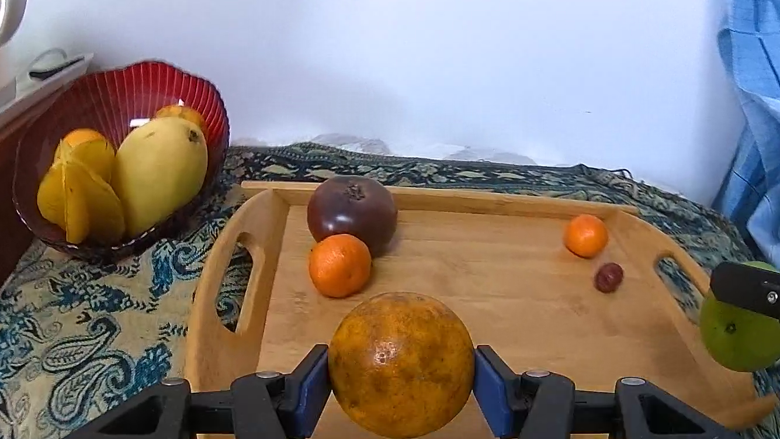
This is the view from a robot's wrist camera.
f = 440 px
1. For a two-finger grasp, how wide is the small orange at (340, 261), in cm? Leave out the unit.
3.9
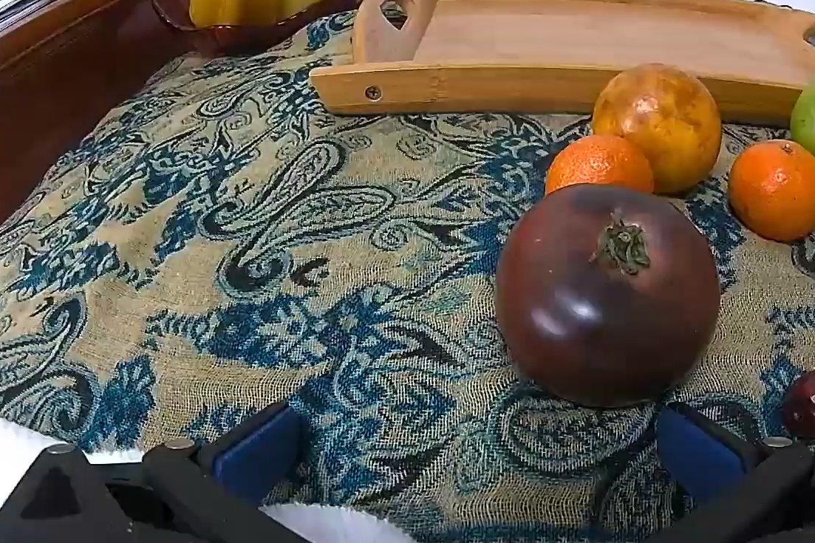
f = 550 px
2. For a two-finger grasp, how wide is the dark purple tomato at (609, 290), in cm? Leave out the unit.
6.2
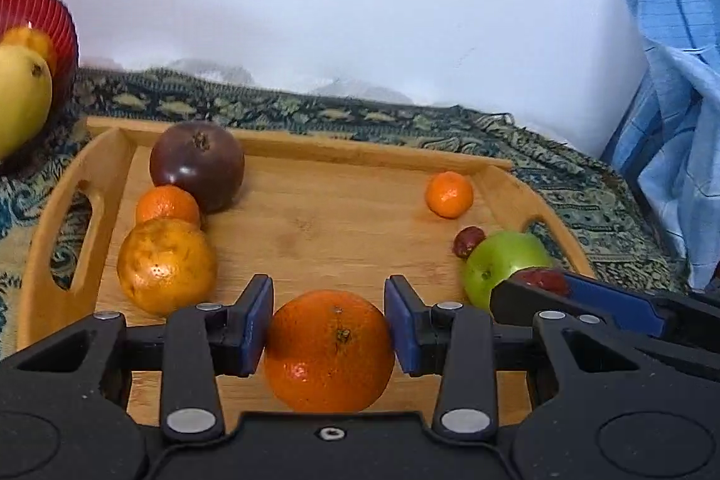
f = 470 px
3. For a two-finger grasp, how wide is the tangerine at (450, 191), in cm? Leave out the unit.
3.8
